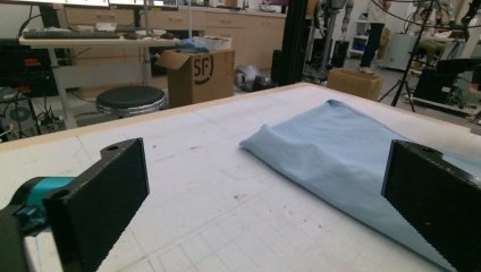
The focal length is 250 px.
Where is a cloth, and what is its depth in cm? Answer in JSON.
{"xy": [310, 147], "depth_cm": 32.0}
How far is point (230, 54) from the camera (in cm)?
205.8
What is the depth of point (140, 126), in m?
0.41
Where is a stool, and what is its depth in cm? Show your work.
Location: (131, 100)
Edges: (96, 105), (164, 95)
Span in the image = sqrt((164 - 96)**2 + (105 - 95)**2) = 69 px
True span ~ 30.8 cm
Distance = focal length * true span / span in the image = 250 * 30.8 / 69 = 111.6 cm
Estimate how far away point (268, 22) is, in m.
3.33
